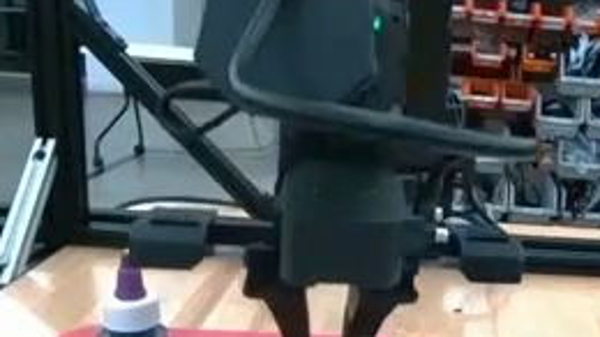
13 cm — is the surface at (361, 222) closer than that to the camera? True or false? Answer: false
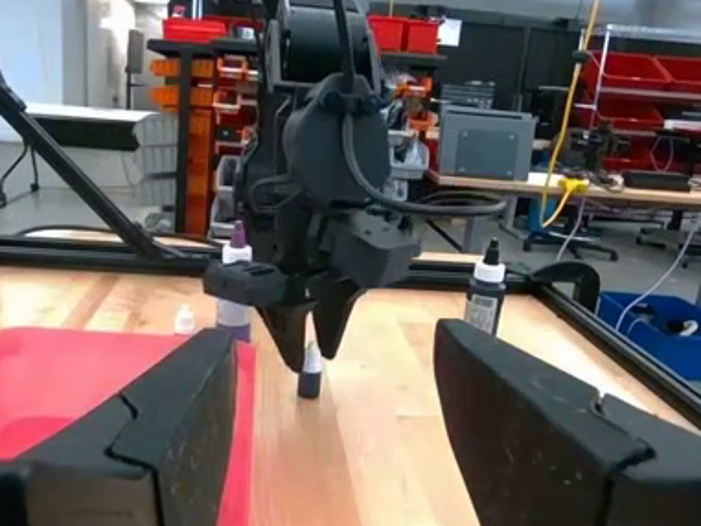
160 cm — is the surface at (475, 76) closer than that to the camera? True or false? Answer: false
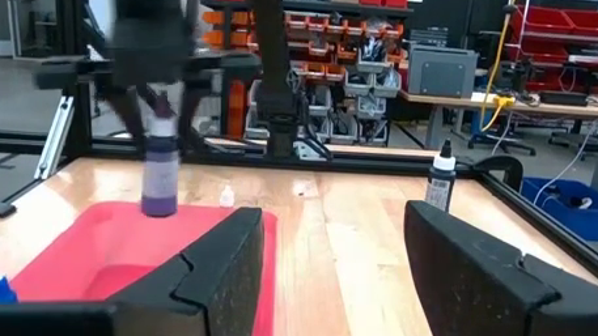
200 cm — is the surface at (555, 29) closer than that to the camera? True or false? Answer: false
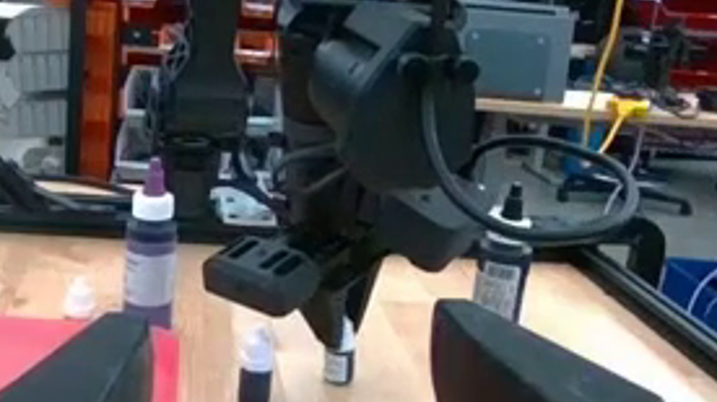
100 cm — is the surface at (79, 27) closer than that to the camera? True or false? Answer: false
